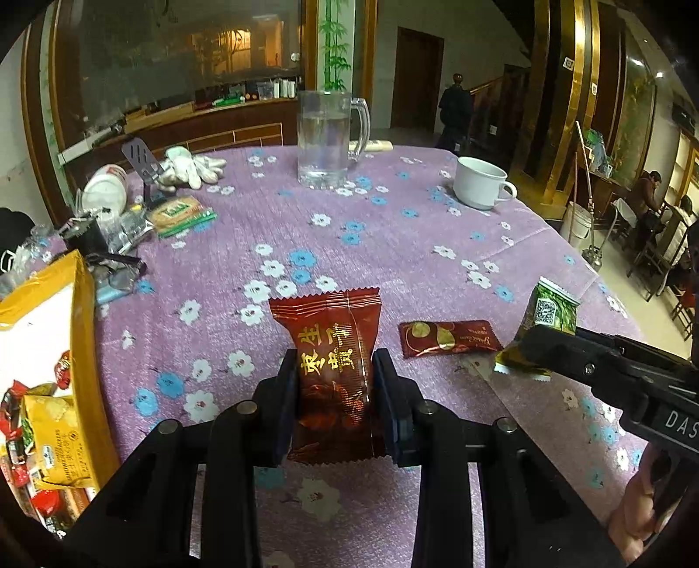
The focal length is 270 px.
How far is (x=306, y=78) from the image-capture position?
0.865 metres

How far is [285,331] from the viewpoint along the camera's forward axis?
0.198 m

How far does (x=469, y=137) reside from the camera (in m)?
2.608

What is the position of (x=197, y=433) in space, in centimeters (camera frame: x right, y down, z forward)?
(-4.5, 4.7, 6.9)

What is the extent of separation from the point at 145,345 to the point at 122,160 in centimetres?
114.9

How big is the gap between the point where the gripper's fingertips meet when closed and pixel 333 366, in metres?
0.029

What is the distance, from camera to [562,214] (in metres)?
1.620

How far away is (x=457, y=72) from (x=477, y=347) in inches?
200.18

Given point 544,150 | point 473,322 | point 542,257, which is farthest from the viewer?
point 544,150

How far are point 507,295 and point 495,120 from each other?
11.573 feet

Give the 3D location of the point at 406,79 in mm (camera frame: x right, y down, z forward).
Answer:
(1179, -3472, 3425)

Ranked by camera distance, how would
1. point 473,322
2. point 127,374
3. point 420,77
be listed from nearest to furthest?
point 127,374 → point 473,322 → point 420,77

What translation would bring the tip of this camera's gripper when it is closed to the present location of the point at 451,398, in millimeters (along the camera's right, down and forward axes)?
(79, 42, 31)

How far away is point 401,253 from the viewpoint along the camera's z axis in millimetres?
277

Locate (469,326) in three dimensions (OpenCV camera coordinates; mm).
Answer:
(107, 32, 198)

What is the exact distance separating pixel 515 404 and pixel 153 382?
26.0cm

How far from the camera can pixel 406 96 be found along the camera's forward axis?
143.17 inches

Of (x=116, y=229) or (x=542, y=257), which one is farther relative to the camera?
(x=542, y=257)

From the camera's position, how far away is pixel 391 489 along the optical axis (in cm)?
11.9

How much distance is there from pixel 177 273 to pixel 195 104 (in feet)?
3.475

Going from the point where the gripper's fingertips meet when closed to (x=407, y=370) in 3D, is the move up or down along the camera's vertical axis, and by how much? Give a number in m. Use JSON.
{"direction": "down", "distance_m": 0.024}

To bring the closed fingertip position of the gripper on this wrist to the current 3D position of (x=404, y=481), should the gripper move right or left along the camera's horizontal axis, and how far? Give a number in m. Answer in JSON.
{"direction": "right", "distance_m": 0.039}

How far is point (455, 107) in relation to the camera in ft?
7.546

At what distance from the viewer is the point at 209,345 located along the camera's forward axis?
0.598ft

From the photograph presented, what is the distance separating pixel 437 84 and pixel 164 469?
5.276m

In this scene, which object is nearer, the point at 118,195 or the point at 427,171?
the point at 118,195

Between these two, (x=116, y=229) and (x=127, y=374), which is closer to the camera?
(x=127, y=374)
